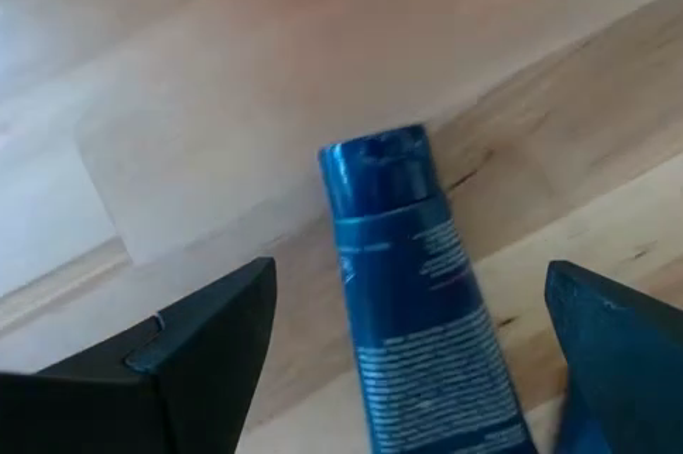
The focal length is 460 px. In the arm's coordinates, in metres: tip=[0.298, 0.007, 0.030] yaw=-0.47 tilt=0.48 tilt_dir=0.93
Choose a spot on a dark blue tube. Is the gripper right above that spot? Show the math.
Dark blue tube: pixel (409, 298)
Where the gripper would land: (407, 284)
Gap right in the picture ≈ 0.001 m
Gap up in the picture ≈ -0.004 m
Picture right, in the arm's axes = (cos(yaw), sin(yaw)) = (cos(-0.47), sin(-0.47)) = (0.892, -0.453)
Picture up, in the arm's axes = (-sin(yaw), cos(yaw)) = (0.453, 0.892)
Move = gap right × picture right + gap up × picture up = 0.001 × (0.892, -0.453) + (-0.004) × (0.453, 0.892) = (-0.001, -0.004) m
New position = tip + move = (0.298, 0.007) + (-0.001, -0.004) = (0.297, 0.003) m
Distance to move = √((-0.001)² + (-0.004)²) = 0.004 m
Lined up (within 0.02 m)? 0.004 < 0.02, so yes
